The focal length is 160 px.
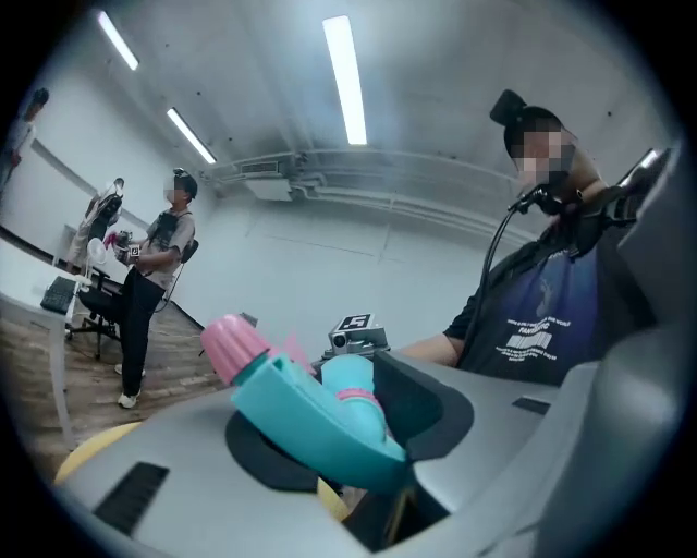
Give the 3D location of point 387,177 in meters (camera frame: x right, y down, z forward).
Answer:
(0.786, -2.220, 3.236)

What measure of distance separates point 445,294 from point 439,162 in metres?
2.733

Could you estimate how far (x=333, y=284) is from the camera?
325.7 centimetres

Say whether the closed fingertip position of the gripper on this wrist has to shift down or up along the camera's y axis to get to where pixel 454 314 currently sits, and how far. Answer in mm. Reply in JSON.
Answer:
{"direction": "down", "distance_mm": 645}

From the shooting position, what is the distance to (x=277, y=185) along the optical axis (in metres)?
3.333

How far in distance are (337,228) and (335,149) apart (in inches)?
65.60

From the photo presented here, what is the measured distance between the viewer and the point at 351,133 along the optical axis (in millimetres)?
1801

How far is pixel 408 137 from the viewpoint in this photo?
98.95 inches

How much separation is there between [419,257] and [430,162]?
2049 mm

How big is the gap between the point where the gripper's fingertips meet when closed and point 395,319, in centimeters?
300.8

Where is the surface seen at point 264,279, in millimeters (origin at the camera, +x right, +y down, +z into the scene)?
(-2004, 39, 3508)

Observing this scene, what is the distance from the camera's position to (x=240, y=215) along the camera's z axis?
430.0 centimetres

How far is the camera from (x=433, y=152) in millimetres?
2669

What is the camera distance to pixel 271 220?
4.000m

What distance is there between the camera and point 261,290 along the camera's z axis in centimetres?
343.3

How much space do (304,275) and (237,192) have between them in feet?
13.814

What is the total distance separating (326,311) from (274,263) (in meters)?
1.686

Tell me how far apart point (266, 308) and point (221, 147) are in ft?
14.449

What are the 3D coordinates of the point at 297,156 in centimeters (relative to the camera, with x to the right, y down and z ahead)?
(-93.2, -212.0, 240.3)

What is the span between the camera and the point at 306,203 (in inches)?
157.11

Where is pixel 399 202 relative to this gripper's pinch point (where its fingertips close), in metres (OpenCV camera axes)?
(0.874, -1.455, 2.702)

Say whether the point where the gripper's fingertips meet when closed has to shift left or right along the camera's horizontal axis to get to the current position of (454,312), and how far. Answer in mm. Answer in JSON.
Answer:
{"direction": "right", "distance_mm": 1963}
